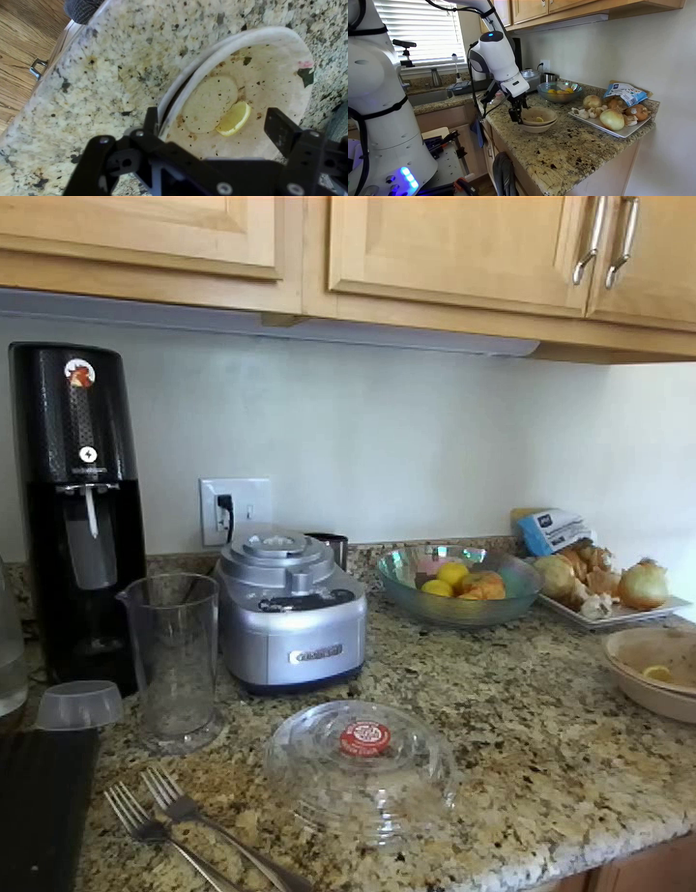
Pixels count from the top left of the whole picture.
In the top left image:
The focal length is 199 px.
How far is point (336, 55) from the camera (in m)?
0.33
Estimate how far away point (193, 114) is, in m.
0.26
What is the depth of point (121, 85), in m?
0.21
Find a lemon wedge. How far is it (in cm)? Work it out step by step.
Position in the image: (233, 118)
Edge pixels: (220, 133), (249, 104)
Span in the image = √((249 − 220)² + (133 − 104)²) = 41 px
Actual span ≈ 5.6 cm
Distance = focal length × actual span ÷ span in the image = 199 × 5.6 ÷ 41 = 27.2 cm
